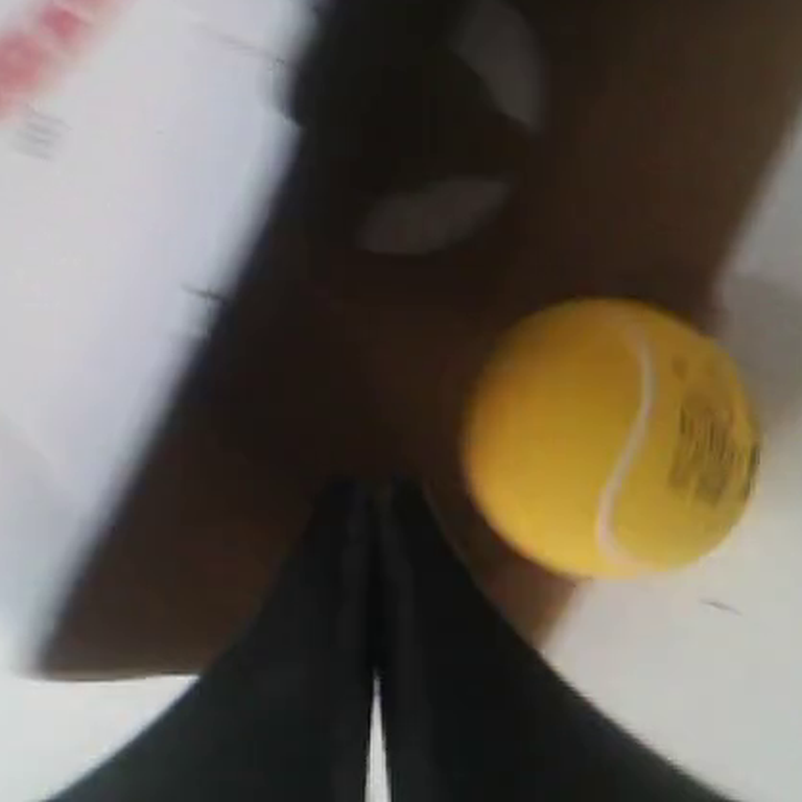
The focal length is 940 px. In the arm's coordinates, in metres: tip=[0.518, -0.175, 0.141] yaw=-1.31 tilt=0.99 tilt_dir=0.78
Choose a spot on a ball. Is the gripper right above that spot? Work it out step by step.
Ball: pixel (611, 438)
Going straight down, the gripper lands at: (707, 644)
Gap right in the picture ≈ 0.010 m, ignoring height (the point only appears left of the landing spot because of the viewpoint)
Gap up in the picture ≈ 0.028 m
Picture right, in the arm's axes = (cos(yaw), sin(yaw)) = (cos(-1.31), sin(-1.31)) = (0.258, -0.966)
Picture up, in the arm's axes = (-sin(yaw), cos(yaw)) = (0.966, 0.258)
Move = gap right · picture right + gap up · picture up = 0.010 · (0.258, -0.966) + 0.028 · (0.966, 0.258) = (0.030, -0.002) m
New position = tip + move = (0.518, -0.175) + (0.030, -0.002) = (0.548, -0.177) m
Length of the move = √(0.030² + (-0.002)²) = 0.030 m
Lined up (within 0.02 m)? 0.030 ≥ 0.02, so no
